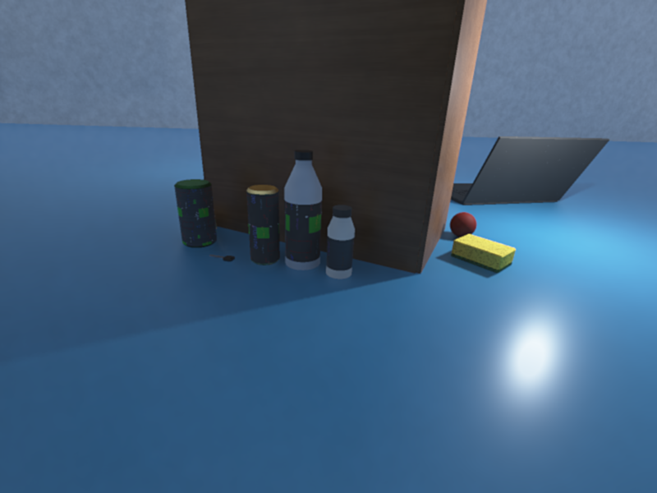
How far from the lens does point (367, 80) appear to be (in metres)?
0.522

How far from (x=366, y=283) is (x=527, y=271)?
1.011 ft

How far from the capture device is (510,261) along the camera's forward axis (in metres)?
0.631

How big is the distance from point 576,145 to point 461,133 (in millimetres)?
462

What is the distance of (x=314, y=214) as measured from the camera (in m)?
0.559

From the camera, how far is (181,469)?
268 millimetres

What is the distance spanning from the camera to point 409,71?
0.492 m

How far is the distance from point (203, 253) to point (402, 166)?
0.393 meters

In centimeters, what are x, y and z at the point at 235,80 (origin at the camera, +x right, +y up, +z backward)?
(-17.2, 30.7, -62.5)

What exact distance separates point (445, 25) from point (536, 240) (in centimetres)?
52.9

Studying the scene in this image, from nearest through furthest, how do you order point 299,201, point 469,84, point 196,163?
1. point 299,201
2. point 469,84
3. point 196,163

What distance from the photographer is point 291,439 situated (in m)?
0.295

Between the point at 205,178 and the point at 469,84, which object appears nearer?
the point at 469,84

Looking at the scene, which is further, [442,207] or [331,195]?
[442,207]

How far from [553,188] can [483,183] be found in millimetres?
263

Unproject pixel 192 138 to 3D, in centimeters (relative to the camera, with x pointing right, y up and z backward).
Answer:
(-95.4, 75.8, -237.8)

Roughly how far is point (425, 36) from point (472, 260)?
0.382m

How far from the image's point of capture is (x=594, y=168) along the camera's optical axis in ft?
5.872

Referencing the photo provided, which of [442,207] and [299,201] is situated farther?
[442,207]

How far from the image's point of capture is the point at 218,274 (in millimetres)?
564

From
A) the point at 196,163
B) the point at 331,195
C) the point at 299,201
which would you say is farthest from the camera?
the point at 196,163

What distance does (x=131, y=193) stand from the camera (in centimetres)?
100.4

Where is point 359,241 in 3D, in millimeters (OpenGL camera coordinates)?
(57, 10, -623)
